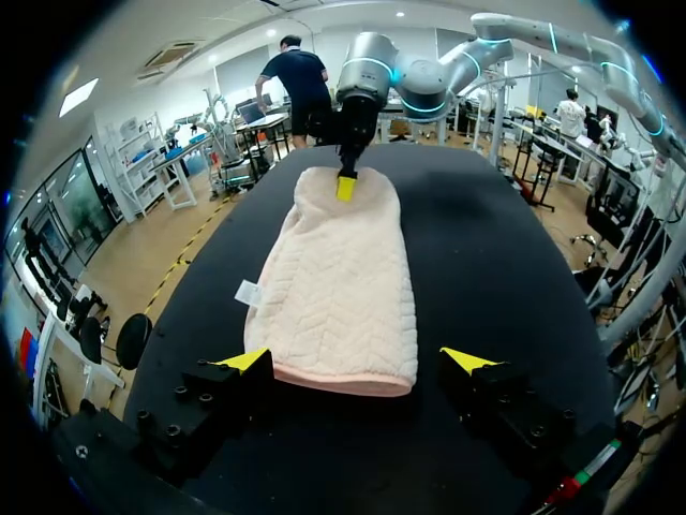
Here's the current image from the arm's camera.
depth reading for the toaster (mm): No toaster in this image
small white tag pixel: 250,293
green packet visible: No
